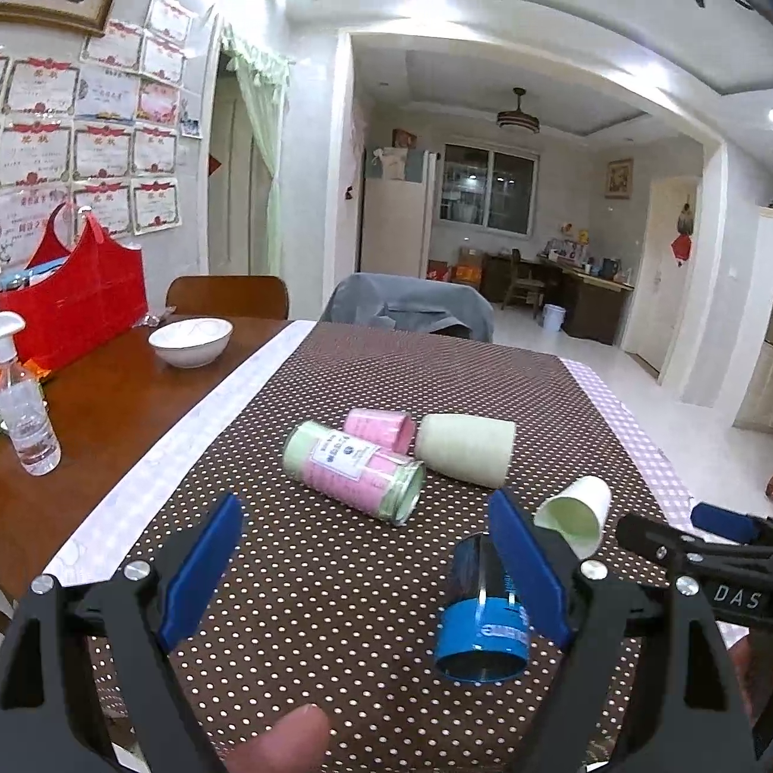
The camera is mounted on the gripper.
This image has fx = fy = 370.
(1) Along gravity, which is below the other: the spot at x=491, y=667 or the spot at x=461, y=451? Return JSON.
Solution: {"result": "spot at x=491, y=667"}
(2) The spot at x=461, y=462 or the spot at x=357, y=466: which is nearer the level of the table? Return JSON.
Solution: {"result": "spot at x=461, y=462"}
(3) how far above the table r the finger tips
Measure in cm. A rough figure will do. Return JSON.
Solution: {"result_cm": 18}
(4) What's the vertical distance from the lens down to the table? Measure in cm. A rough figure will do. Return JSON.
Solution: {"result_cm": 27}
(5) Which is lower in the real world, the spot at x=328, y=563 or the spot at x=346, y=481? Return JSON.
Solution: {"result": "spot at x=328, y=563"}
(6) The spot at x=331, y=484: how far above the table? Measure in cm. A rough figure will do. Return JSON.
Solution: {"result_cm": 3}
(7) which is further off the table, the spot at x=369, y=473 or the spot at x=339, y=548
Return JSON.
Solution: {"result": "spot at x=369, y=473"}
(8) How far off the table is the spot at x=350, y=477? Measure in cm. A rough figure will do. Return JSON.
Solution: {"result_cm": 5}
